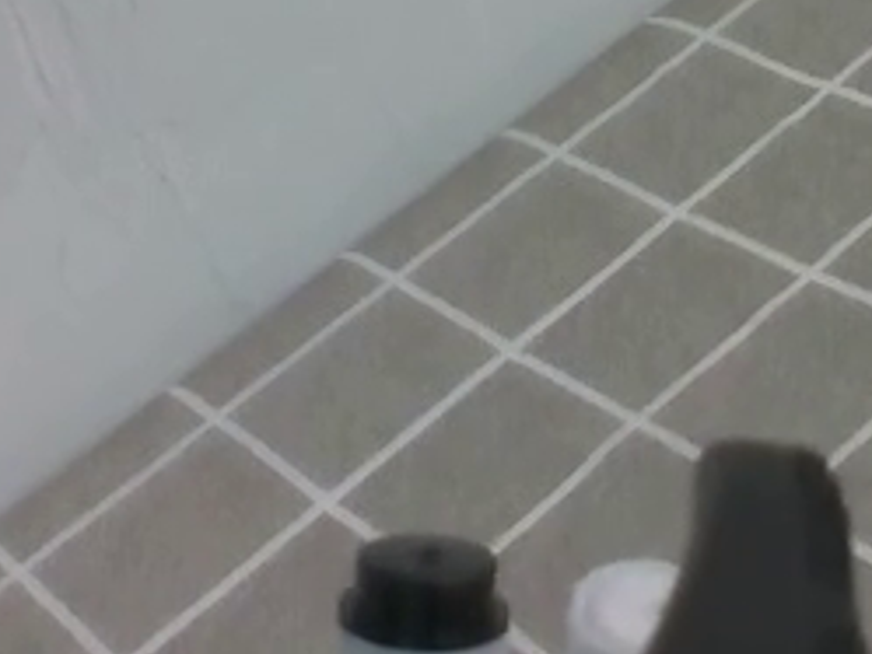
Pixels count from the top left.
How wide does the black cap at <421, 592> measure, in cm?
1.3 centimeters.

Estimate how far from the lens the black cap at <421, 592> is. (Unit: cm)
18.3 centimeters.

